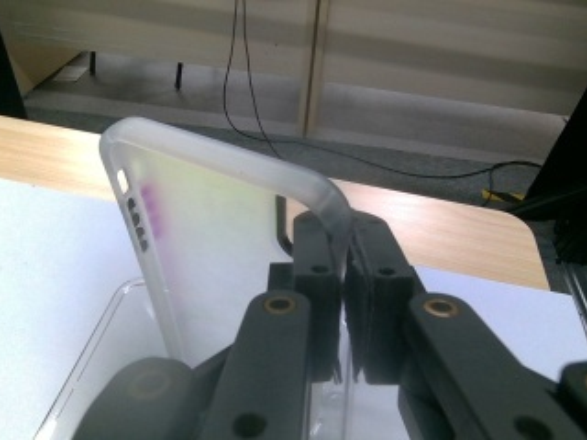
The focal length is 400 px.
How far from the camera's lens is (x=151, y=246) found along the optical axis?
129 mm

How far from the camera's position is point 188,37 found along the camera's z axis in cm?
132.1

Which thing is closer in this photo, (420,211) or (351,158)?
(420,211)

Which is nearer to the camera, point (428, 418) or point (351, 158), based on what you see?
point (428, 418)

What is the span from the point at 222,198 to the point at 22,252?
0.765 ft

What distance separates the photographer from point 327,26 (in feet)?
4.104

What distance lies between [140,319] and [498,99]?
141.8 centimetres

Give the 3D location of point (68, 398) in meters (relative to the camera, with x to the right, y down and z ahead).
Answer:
(-0.114, 0.091, 0.204)

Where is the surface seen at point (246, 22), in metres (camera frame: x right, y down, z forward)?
(-0.148, -0.626, 1.261)

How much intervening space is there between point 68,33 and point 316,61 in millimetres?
859

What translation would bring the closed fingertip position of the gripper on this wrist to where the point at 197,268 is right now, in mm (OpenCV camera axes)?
(-43, 10, 22)

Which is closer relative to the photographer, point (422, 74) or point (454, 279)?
point (454, 279)

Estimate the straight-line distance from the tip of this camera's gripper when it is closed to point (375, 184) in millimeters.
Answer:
1371

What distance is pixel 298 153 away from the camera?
60.34 inches

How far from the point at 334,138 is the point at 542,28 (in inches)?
30.07

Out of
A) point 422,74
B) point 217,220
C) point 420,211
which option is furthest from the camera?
point 422,74

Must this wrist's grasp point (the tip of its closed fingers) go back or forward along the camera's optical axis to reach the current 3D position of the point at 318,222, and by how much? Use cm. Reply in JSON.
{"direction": "back", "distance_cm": 2.0}

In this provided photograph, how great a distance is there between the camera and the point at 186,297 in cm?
15.4

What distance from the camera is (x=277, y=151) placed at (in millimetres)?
1533

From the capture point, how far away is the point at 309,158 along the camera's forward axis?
59.63 inches

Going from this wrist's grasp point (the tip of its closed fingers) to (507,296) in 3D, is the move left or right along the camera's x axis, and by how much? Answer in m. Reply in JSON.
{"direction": "right", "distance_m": 0.133}

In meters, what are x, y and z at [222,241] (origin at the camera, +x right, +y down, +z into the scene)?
(-0.020, 0.006, 0.114)

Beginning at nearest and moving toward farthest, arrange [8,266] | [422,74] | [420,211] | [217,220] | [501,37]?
[217,220] → [8,266] → [420,211] → [501,37] → [422,74]

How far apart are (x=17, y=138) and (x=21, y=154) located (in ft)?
0.093

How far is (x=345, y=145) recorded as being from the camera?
1.591 meters

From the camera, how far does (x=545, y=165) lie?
1.068 m

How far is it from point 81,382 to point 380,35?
1.286m
